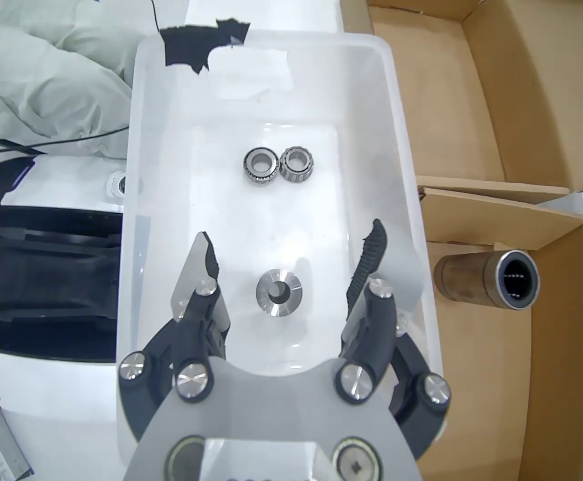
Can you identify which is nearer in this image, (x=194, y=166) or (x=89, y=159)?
(x=194, y=166)

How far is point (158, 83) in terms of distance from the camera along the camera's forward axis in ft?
0.562

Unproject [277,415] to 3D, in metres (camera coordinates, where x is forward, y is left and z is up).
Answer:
(0.052, 0.001, -0.045)

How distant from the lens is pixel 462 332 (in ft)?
0.733

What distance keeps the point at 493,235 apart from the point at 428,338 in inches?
6.67

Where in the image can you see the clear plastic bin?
(400, 135)

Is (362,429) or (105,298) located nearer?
(362,429)

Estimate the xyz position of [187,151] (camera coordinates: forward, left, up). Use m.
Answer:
(0.239, 0.106, 0.088)

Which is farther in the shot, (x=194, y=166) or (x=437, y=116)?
(x=437, y=116)

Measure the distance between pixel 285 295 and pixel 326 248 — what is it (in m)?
0.080

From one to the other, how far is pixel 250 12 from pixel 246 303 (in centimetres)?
37.6

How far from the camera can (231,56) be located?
171 millimetres

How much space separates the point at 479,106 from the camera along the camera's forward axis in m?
0.272

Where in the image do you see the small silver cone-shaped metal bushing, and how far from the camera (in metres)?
[279,292], 0.176 metres

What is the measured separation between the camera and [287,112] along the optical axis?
0.240 metres

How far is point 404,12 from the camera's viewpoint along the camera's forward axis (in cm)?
29.1

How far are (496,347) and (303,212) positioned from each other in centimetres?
26.7

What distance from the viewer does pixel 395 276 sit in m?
0.087

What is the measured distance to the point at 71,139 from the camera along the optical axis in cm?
38.7
